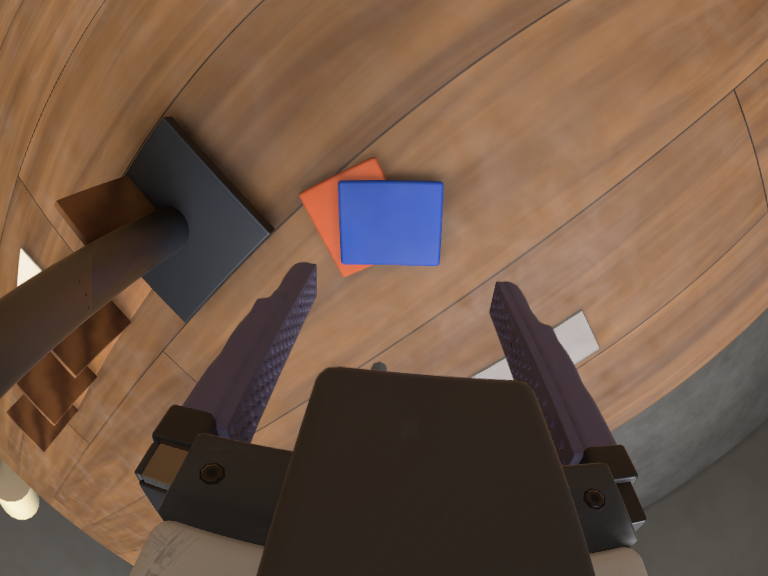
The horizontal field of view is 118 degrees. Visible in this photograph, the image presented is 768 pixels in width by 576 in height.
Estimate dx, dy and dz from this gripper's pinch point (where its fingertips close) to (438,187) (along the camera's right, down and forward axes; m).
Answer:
(0.026, -0.066, 0.066)

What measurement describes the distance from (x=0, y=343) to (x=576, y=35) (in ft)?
1.176

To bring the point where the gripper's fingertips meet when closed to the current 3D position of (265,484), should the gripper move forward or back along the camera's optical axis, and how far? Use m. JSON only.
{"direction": "back", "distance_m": 0.115}

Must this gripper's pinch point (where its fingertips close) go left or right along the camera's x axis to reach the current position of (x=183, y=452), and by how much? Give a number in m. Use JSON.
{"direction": "left", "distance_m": 0.051}

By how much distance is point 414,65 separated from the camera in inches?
8.23

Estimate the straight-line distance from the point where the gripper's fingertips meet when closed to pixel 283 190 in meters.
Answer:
0.134

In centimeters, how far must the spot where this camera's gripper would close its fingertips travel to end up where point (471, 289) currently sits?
12.1

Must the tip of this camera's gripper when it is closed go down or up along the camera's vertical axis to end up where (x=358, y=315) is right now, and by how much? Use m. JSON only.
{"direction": "down", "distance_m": 0.021}

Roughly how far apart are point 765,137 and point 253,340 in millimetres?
427

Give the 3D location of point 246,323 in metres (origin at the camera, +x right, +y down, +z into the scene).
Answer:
(-0.045, 0.011, 0.115)

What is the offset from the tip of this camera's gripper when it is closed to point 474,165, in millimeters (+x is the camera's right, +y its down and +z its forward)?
(51, -82, 67)

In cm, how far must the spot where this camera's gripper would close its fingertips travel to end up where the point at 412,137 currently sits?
11.7

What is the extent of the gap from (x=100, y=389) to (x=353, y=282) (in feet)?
1.217

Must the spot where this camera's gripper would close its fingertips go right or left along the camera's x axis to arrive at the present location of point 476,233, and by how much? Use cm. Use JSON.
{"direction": "right", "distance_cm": 5.6}

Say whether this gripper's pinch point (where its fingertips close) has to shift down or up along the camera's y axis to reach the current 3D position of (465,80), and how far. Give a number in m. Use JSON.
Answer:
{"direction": "up", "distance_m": 0.134}

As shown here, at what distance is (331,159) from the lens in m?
0.239

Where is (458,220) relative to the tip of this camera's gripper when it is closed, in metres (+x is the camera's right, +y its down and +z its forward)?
(0.042, -0.047, 0.085)

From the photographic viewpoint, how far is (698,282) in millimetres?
259

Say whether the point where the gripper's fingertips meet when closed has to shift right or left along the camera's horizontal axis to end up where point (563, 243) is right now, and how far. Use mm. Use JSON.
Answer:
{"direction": "right", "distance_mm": 124}

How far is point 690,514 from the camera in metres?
1.569
